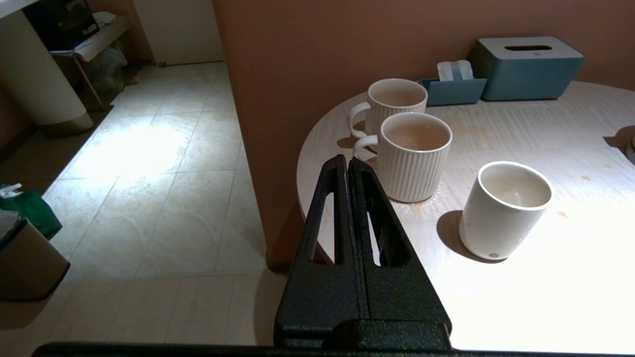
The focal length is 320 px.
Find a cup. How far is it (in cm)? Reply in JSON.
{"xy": [503, 210], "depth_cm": 32.7}
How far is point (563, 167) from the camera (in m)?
0.517
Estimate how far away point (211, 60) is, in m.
2.610
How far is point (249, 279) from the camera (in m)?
1.193
